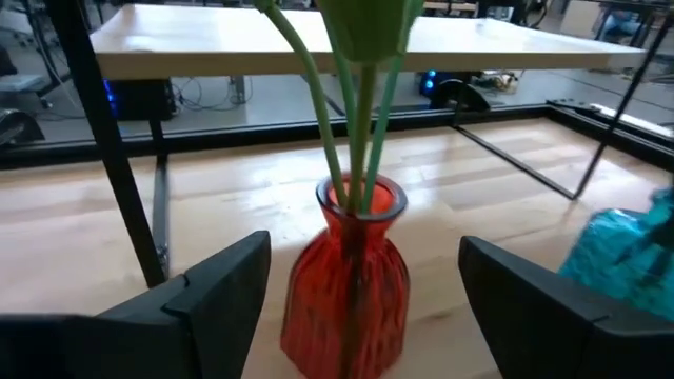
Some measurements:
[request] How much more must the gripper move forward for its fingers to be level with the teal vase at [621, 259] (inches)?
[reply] That'd be 2.2 inches.
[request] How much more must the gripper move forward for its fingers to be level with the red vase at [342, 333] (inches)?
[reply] That'd be 1.0 inches.
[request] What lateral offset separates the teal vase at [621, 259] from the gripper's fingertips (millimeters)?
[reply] About 136 millimeters to the right.
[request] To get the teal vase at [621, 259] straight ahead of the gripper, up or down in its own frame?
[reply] Move down.
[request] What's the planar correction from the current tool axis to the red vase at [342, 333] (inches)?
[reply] Go 0.3 inches to the left and 2.2 inches down.
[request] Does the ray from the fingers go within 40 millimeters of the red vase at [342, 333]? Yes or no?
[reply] No.
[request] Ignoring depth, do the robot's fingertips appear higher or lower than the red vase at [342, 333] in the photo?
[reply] In the photo, the robot's fingertips appear higher than the red vase at [342, 333].
